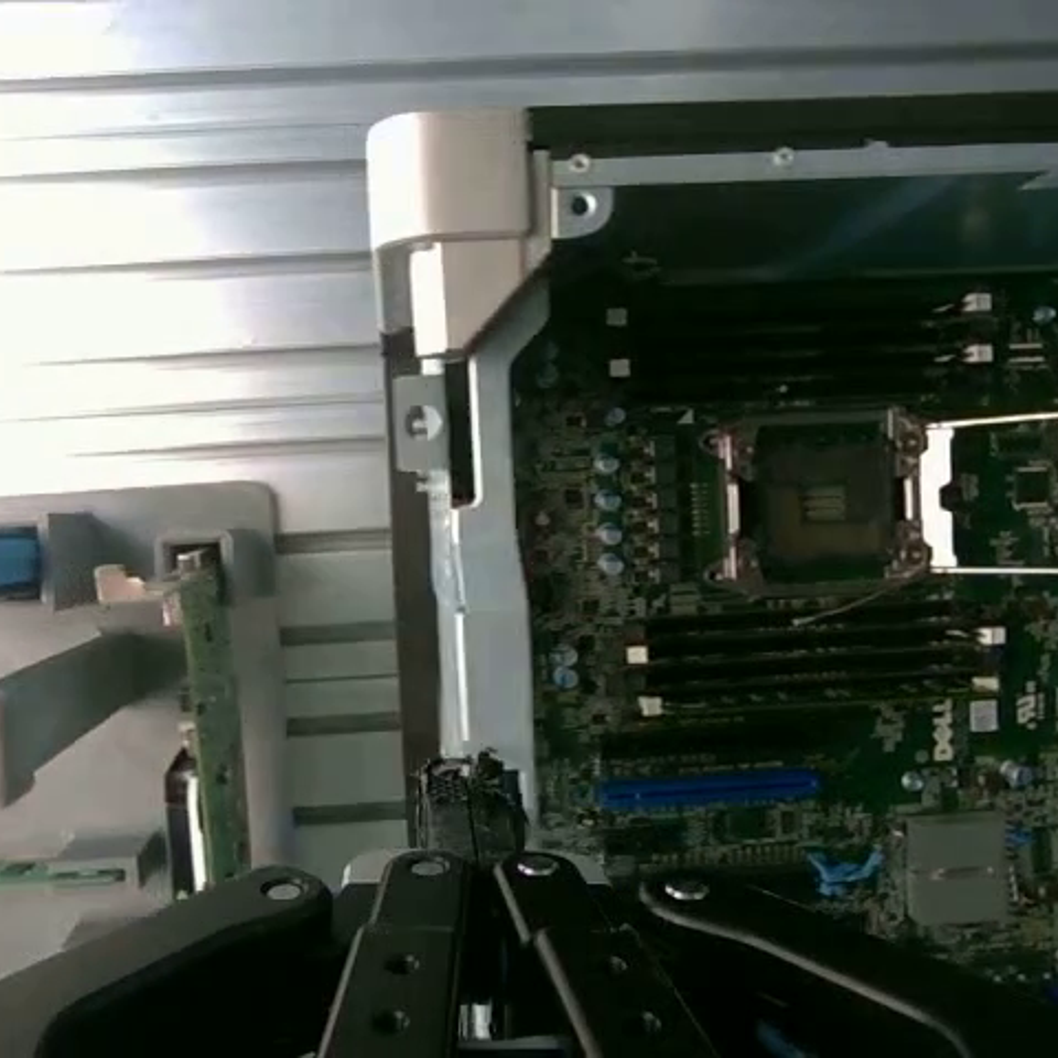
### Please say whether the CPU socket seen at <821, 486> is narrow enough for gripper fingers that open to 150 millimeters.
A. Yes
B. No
A. Yes

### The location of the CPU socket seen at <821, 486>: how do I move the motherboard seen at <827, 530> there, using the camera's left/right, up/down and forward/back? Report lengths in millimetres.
left 3 millimeters, then up 18 millimeters, then back 0 millimeters

